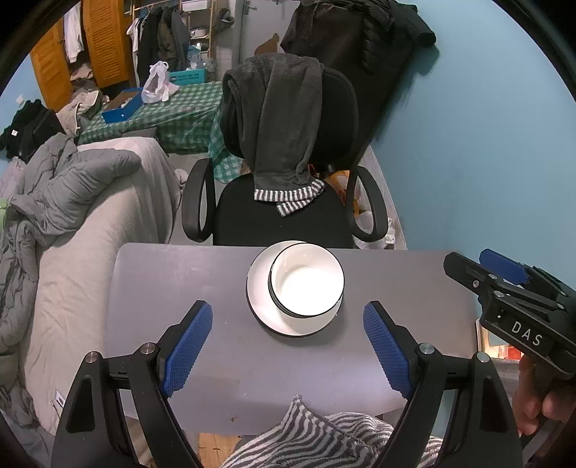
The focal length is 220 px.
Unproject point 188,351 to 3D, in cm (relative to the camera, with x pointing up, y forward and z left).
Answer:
(-5.0, 8.4, 4.5)

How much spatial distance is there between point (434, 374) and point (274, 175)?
73.5 cm

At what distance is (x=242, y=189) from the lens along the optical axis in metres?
0.73

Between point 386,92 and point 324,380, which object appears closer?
point 324,380

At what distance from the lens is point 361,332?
38.3 centimetres

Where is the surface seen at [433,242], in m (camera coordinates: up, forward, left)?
(-0.005, 0.651, -0.515)

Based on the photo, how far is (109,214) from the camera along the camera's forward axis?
61.9 centimetres

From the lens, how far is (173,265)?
1.250ft

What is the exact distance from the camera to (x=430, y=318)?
16.30 inches

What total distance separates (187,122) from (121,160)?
61.3 centimetres

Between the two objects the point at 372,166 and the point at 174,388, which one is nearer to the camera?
the point at 174,388

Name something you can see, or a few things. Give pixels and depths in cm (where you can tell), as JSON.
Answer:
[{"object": "white plate", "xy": [263, 310], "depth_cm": 34.5}, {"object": "white bowl", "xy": [306, 284], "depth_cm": 30.2}, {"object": "grey table", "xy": [180, 274], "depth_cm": 37.7}, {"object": "blue wall", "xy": [486, 144]}, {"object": "black office chair", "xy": [289, 219], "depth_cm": 70.9}]

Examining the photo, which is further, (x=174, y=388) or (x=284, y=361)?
(x=284, y=361)

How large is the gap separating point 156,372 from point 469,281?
0.17m

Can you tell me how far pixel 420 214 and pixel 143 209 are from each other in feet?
3.62

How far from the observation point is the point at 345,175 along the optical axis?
3.157ft

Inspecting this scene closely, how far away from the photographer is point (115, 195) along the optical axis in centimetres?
64.8

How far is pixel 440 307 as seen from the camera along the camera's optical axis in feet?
1.41
